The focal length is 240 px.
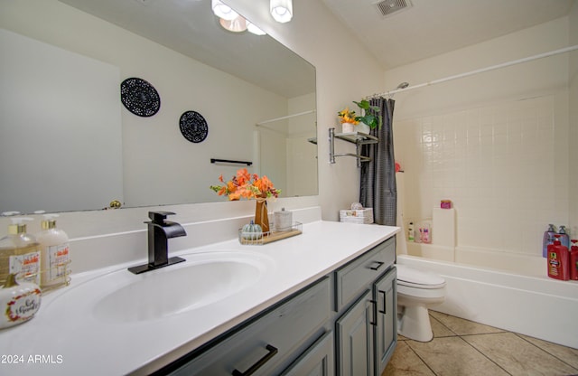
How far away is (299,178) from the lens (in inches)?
62.6

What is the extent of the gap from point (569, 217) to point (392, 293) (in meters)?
2.00

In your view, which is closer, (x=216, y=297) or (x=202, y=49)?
(x=216, y=297)

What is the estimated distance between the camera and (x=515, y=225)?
2.26 meters

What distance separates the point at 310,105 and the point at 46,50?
131 cm

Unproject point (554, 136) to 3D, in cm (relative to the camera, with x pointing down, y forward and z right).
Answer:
(-45, 211, 236)

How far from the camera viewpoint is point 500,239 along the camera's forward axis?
7.59 ft

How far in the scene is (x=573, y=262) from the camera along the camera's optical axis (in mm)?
1571

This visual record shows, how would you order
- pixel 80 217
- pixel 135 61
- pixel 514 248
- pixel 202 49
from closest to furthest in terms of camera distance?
pixel 80 217
pixel 135 61
pixel 202 49
pixel 514 248

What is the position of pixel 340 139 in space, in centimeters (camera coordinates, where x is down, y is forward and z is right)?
(-41, 202, 44)

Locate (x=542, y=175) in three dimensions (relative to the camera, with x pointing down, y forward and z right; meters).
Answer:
(-0.11, 2.15, 2.30)

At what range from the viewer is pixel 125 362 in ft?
1.09

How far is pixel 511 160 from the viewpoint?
2.29m

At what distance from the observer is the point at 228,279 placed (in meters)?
0.84

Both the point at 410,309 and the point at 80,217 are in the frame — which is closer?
the point at 80,217

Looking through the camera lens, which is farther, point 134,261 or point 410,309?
point 410,309

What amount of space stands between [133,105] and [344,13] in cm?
189

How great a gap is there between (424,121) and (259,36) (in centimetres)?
222

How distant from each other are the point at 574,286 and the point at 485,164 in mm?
1263

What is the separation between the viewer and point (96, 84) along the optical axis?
754 millimetres

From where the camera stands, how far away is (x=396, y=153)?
2.91 metres

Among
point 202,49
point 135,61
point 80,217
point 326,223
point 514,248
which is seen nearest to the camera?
point 80,217

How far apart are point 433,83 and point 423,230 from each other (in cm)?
154
